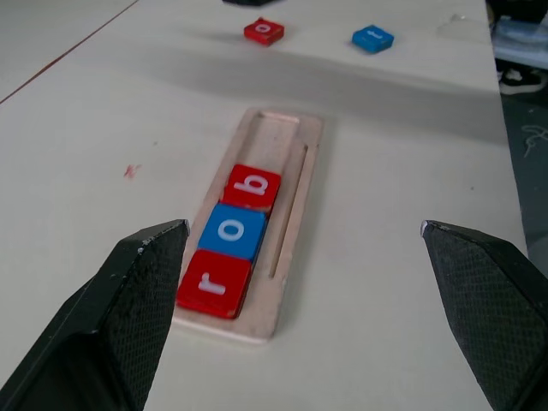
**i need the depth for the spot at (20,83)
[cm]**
25.8 cm from the camera.

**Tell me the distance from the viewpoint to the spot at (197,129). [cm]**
It's roughly 23.6 cm from the lens.

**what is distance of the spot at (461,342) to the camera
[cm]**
About 8.3 cm.

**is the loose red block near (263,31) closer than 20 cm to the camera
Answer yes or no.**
No.

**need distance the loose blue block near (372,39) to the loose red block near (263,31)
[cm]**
Best guess: 10.4 cm.

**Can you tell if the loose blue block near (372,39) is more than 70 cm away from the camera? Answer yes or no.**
No.

